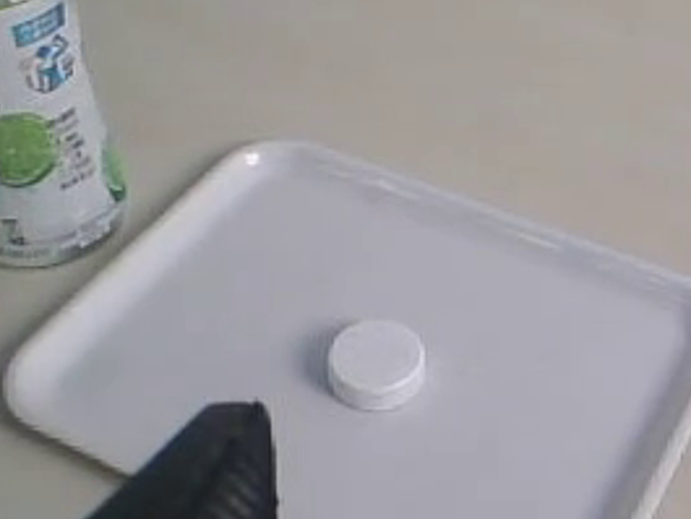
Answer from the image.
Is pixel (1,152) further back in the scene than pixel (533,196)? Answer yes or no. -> No.
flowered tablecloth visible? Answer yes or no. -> No.
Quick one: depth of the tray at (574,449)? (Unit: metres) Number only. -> 0.518
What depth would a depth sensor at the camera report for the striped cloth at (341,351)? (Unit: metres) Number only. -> Not in frame.
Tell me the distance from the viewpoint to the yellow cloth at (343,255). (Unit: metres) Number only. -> Yellow cloth not found.
